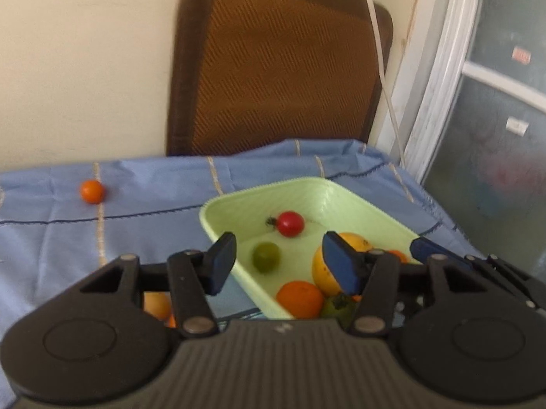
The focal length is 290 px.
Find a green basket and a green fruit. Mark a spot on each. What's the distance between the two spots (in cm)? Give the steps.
Green basket: at (327, 206), depth ≈ 34.1 cm
Green fruit: at (267, 253), depth ≈ 26.0 cm
Difference across the image ≈ 7.5 cm
Depth difference = 34.1 - 26.0 = 8.1 cm
Total distance = √(difference across the image² + depth difference²) = √(7.5² + 8.1²) = 11.0 cm
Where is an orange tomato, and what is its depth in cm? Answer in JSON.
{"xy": [301, 299], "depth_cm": 20.3}
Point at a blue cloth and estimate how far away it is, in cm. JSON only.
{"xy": [159, 216], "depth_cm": 31.0}
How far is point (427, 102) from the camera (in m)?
0.52
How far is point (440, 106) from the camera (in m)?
0.48
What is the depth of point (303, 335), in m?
0.06
